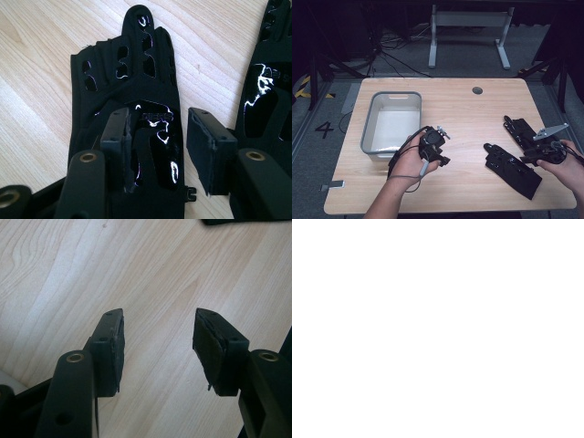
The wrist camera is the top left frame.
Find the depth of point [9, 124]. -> Somewhere near 0.186 meters.
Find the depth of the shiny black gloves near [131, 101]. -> Somewhere near 0.170 meters.
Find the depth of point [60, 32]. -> Somewhere near 0.204 meters.
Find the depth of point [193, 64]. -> Somewhere near 0.192 meters.
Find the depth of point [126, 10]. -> Somewhere near 0.206 meters.
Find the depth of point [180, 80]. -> Somewhere near 0.190 meters.
